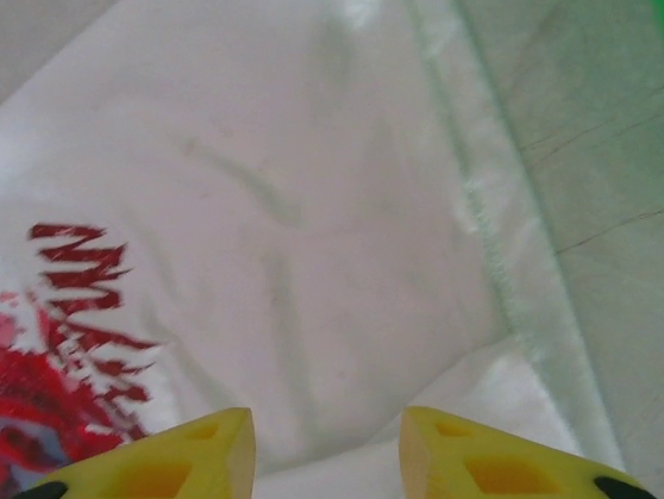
Input: how far behind the spot at pixel column 388, row 211, depth-wise, is the spot at pixel column 144, row 267 (mm)?
Output: Roughly 53 mm.
Input: Guess how far the spot at pixel column 318, row 418 is from the lens. (Unit: mm)
Output: Estimated at 211 mm.
Input: Check whether the distance from the camera to the spot at pixel column 371, row 2 exceeds 100 mm.
Output: Yes.
